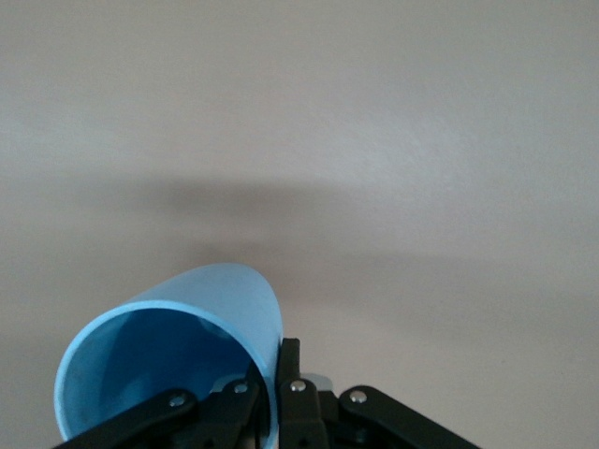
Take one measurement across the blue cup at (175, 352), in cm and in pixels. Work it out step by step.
Actual size ≈ 7.5 cm
Edges: (67, 348), (277, 356)
Size in the image = √((277 − 67)² + (356 − 348)²) = 210 px
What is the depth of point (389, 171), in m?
0.319
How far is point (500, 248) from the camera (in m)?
0.322
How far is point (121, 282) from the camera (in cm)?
34.9
